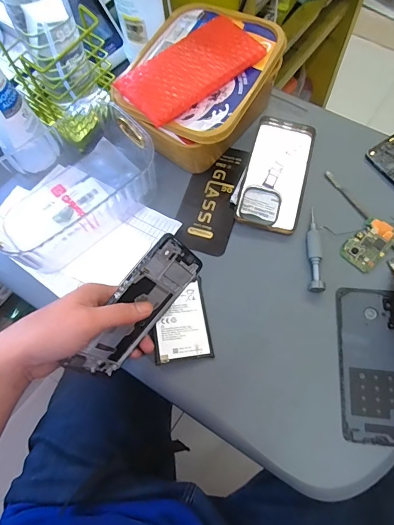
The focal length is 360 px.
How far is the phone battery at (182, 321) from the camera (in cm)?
40.5
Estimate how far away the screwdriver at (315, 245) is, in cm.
43.2
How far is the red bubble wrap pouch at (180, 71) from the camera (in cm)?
43.2
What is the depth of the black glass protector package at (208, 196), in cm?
47.3
